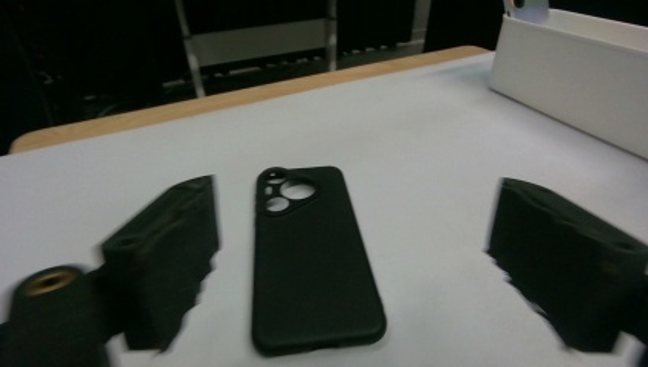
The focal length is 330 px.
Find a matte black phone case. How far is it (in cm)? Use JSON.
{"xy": [318, 311], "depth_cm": 19.4}
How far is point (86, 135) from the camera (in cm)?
40.2
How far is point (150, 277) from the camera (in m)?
0.064
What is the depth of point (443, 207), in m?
0.278
